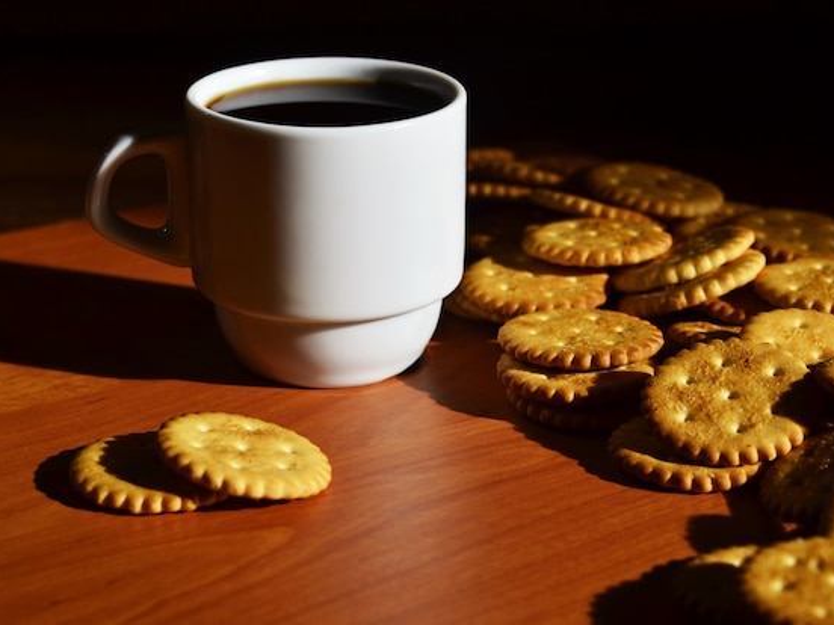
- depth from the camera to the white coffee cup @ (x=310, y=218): 23.8 inches
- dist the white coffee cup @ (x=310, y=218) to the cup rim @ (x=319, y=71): 2.6 inches
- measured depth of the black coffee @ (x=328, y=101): 24.9 inches
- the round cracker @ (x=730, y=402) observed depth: 23.6 inches
